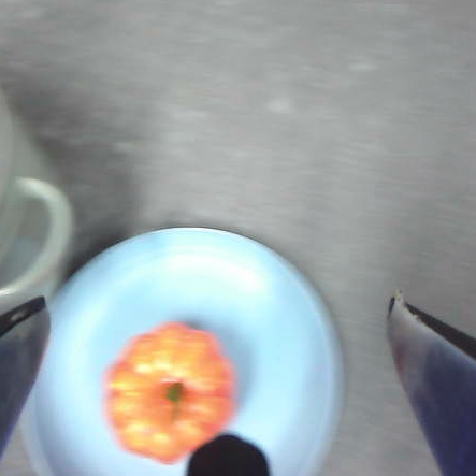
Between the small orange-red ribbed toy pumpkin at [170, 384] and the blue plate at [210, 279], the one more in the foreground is the small orange-red ribbed toy pumpkin.
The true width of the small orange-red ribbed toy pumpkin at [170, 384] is 7.3 cm.
